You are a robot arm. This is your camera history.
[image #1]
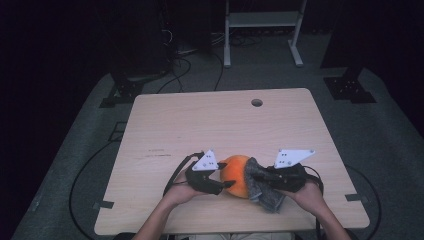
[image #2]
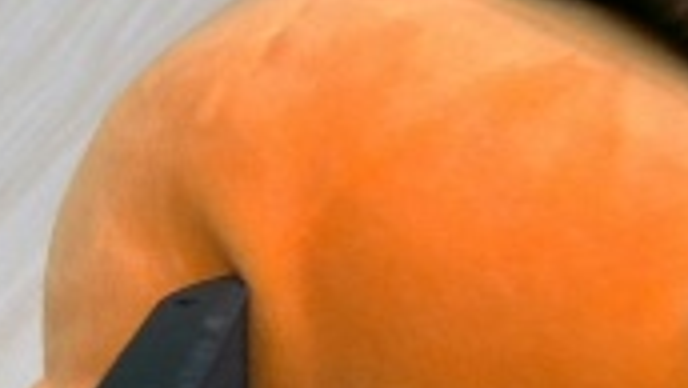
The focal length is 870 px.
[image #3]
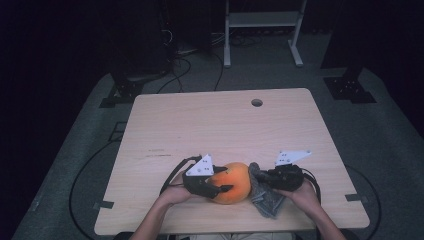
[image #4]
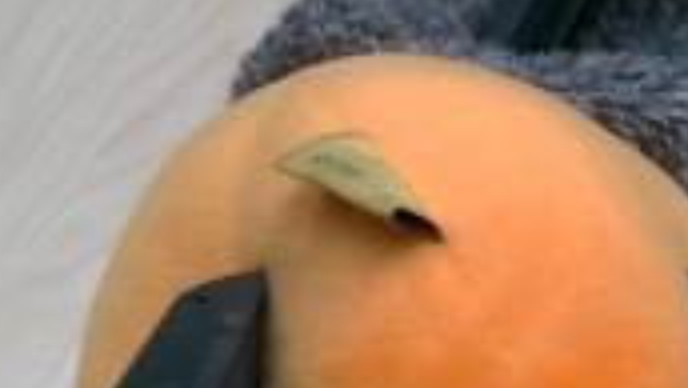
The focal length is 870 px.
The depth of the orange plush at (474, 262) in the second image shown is 0.085 m.
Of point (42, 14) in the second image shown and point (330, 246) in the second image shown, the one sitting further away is point (42, 14) in the second image shown.
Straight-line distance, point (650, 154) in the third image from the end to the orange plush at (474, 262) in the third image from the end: 0.021 m.
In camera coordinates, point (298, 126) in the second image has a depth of 0.093 m.
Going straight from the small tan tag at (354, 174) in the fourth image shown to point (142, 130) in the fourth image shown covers 0.209 m.
